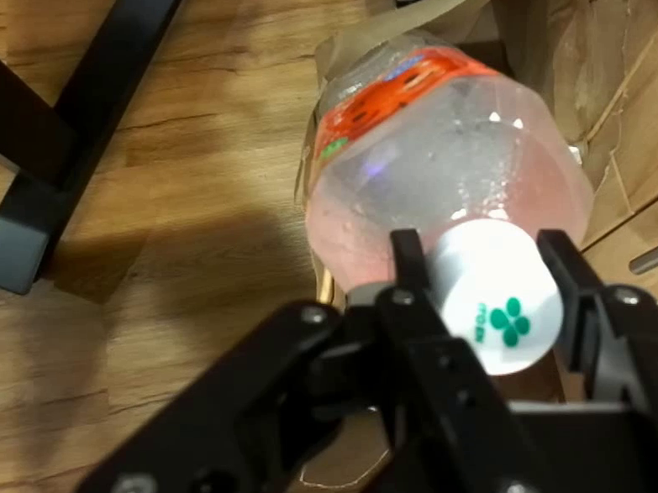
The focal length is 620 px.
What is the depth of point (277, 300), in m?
0.848
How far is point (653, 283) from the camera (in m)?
0.468
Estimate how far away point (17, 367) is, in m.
0.816
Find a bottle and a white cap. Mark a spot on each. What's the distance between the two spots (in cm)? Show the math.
Bottle: at (444, 162), depth ≈ 18.0 cm
White cap: at (497, 298), depth ≈ 14.4 cm
Gap across the image ≈ 3.6 cm
Depth gap = 18.0 − 14.4 = 3.6 cm
Distance = √(gap across the image² + depth gap²) = √(3.6² + 3.6²) = 5.1 cm
